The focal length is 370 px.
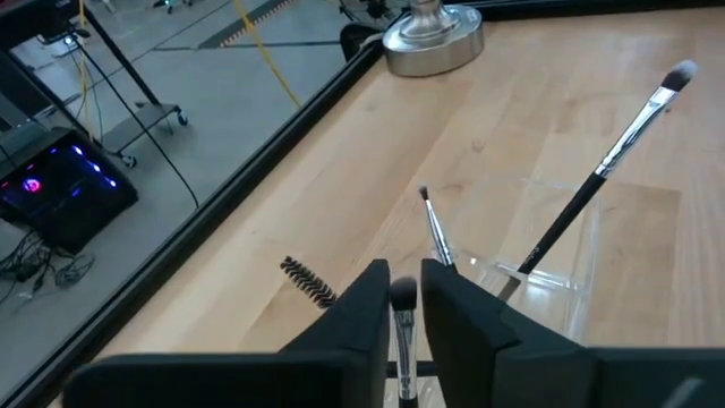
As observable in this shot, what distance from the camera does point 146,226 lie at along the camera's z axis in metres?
1.95

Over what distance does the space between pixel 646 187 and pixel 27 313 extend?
2382 mm

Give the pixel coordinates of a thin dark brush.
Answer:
(404,323)

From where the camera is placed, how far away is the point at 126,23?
17.103 feet

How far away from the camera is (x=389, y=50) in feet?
1.51

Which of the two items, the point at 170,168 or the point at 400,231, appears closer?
the point at 400,231

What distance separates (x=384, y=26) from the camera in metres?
0.52

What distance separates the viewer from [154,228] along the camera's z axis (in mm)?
1914

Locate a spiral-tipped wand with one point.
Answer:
(307, 279)

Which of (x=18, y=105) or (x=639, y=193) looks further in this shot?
(x=18, y=105)

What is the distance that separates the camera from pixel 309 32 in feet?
10.89

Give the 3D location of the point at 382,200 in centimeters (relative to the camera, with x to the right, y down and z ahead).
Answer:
(1.5, -0.7, 32.2)

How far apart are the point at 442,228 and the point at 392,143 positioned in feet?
0.42

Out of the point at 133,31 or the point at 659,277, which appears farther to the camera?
the point at 133,31

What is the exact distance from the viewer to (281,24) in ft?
12.20

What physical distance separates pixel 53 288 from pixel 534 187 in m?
2.30

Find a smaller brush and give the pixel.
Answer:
(436, 231)

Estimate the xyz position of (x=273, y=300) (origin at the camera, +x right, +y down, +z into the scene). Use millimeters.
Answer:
(-70, 70, 279)

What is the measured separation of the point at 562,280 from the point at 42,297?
2.34 metres

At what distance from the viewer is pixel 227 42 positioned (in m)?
3.81
